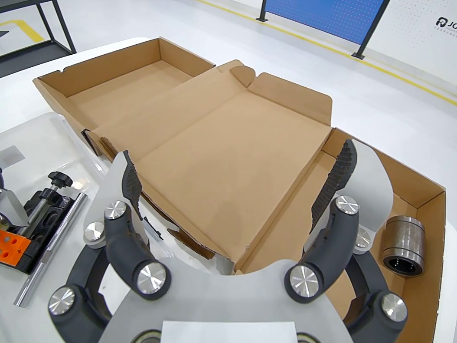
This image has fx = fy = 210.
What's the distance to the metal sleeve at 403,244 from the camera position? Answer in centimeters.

Approximately 27.4 cm

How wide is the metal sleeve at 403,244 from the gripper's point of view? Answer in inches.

Approximately 2.3 in

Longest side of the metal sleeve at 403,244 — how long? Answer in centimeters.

Approximately 8.3 cm

